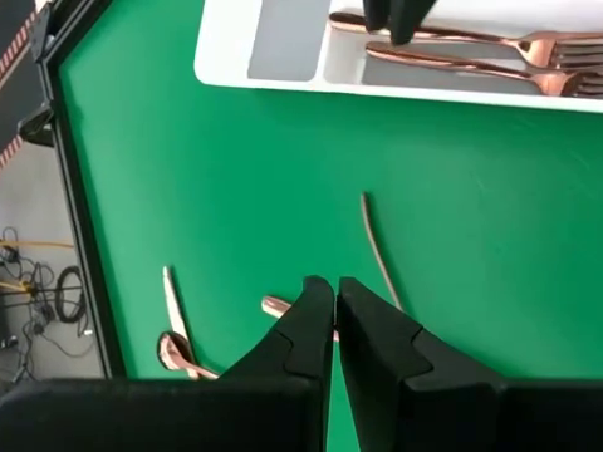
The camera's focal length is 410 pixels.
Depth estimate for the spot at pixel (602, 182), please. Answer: 227 millimetres
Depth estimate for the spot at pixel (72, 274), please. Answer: 2099 millimetres
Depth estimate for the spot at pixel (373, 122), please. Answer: 304 millimetres
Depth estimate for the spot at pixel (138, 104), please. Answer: 462 millimetres
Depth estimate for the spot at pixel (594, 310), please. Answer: 226 millimetres
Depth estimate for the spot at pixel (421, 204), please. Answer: 282 millimetres
